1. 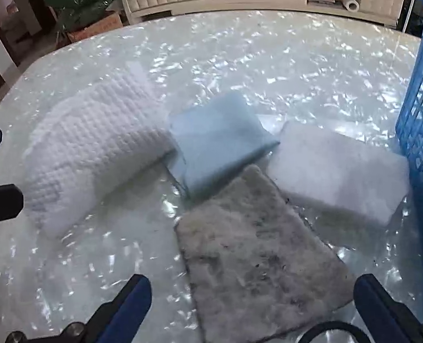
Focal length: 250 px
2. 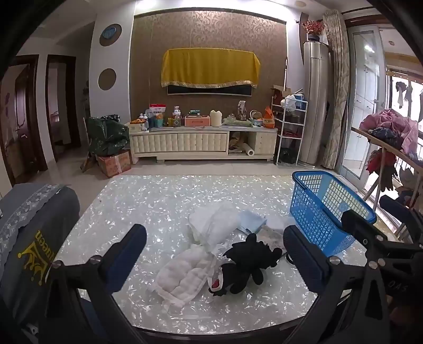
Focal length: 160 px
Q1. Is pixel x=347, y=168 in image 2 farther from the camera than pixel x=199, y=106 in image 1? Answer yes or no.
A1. Yes.

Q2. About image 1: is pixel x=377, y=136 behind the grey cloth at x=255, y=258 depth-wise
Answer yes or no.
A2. Yes.

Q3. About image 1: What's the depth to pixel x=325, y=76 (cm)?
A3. 21.1 cm.

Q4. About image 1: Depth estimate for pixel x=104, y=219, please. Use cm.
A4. 16.5 cm.

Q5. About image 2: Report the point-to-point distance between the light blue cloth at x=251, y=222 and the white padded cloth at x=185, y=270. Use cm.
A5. 22.7 cm.

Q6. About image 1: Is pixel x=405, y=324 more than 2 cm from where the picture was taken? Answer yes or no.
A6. Yes.

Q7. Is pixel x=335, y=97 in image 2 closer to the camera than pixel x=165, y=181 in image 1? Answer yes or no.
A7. No.

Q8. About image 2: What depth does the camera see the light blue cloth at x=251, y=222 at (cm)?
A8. 42.8 cm.

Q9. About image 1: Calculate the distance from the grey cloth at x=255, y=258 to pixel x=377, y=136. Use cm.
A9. 13.5 cm.

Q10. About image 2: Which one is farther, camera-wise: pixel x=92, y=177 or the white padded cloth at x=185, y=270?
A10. Pixel x=92, y=177.

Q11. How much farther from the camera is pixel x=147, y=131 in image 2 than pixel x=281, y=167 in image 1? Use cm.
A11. 142.1 cm.

